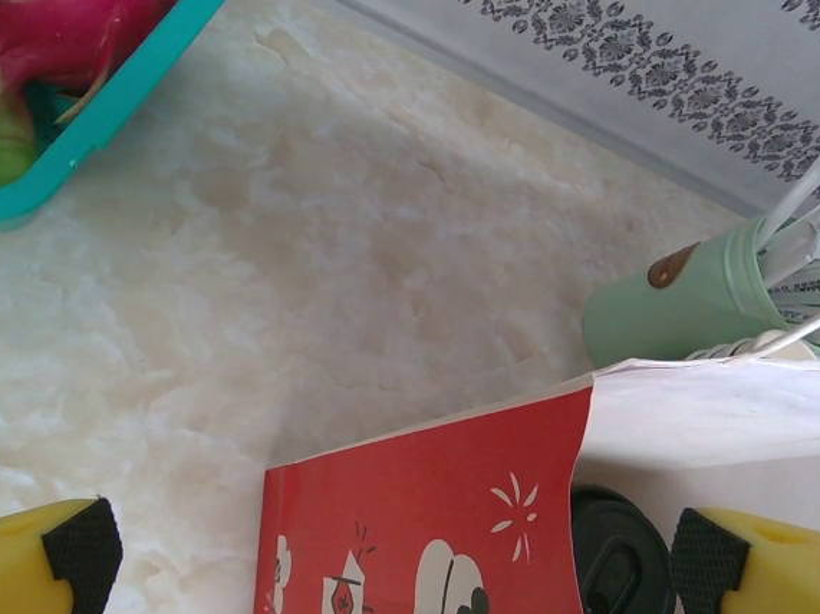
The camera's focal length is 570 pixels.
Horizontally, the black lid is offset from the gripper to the right.
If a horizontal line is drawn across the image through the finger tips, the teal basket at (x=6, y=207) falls above it.
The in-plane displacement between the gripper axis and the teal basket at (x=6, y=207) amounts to 159 millimetres to the left and 15 millimetres up.
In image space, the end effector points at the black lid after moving down.
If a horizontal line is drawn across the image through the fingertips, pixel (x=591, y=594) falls below it.
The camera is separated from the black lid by 286 millimetres.
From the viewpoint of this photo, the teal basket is 229 millimetres away.
